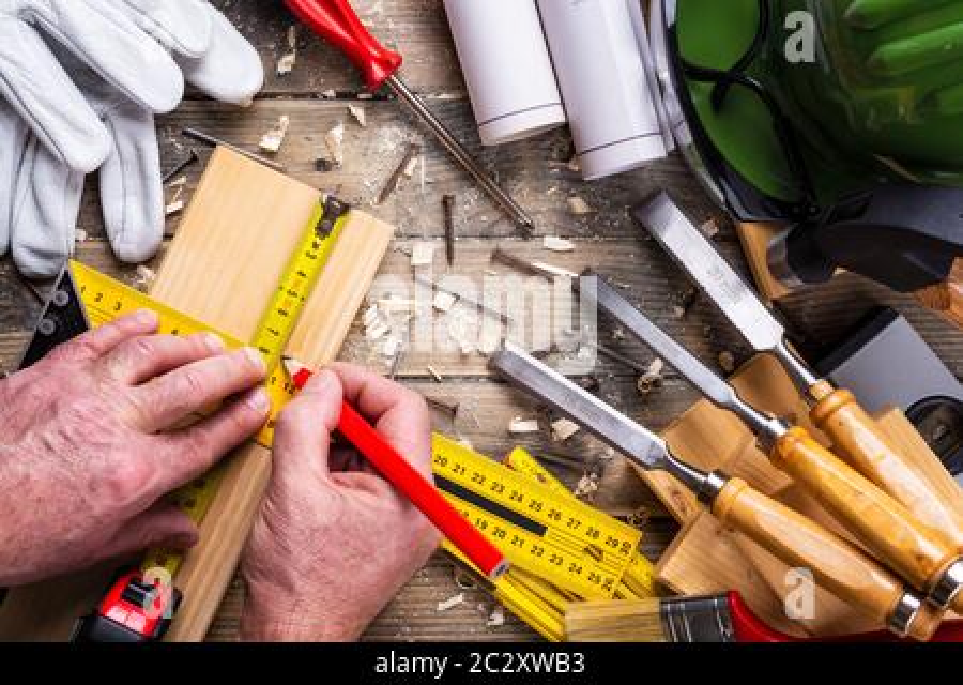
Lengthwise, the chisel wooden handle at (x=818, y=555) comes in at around 4.8 in.
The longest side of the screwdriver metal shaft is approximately 4.5 in.
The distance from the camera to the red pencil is 31.7 in.
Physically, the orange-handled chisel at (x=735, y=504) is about 9.9 in in length.
